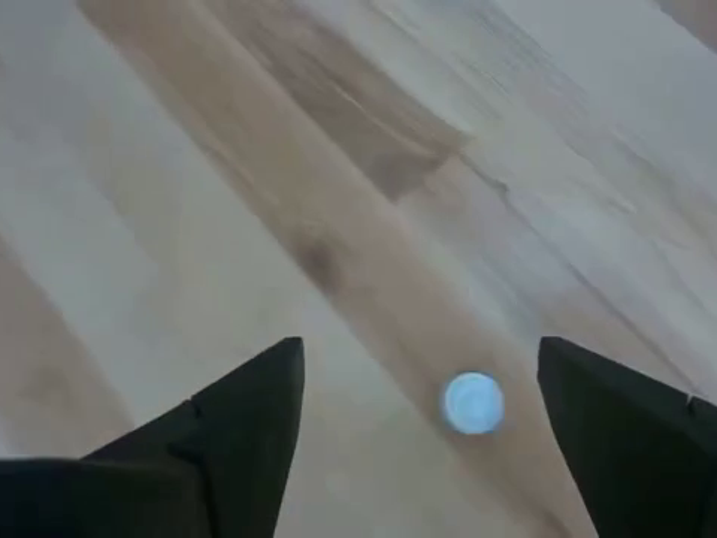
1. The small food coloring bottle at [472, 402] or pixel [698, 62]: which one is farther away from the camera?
Pixel [698, 62]
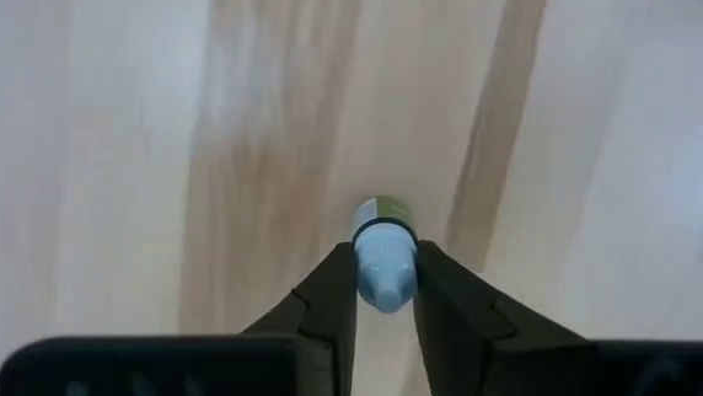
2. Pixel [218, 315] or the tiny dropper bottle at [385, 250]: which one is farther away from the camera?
Pixel [218, 315]
